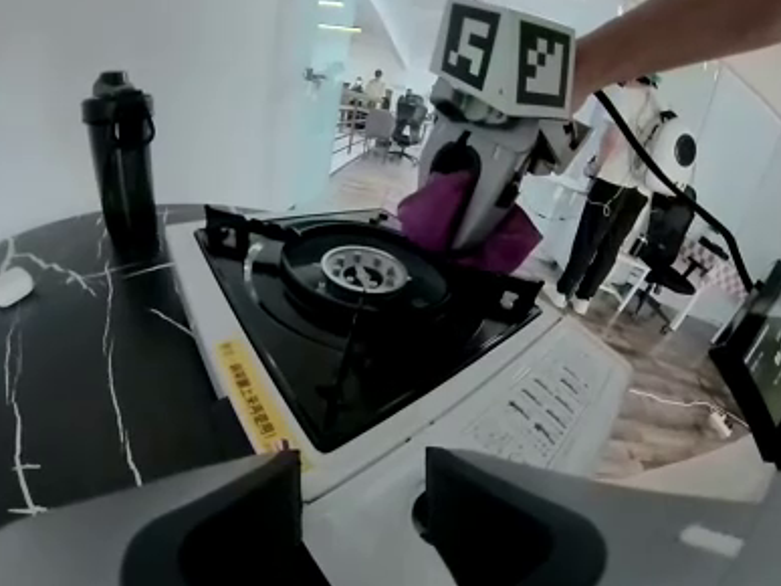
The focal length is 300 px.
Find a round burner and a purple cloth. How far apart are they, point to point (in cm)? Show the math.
Round burner: pixel (358, 269), depth ≈ 24.1 cm
Purple cloth: pixel (430, 211), depth ≈ 22.7 cm
Offset across the image ≈ 7.2 cm
Depth offset = 24.1 - 22.7 = 1.4 cm
Straight-line distance = √(offset across the image² + depth offset²) = √(7.2² + 1.4²) = 7.3 cm
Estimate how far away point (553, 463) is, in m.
0.118
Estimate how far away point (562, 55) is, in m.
0.135
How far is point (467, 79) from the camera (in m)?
0.166
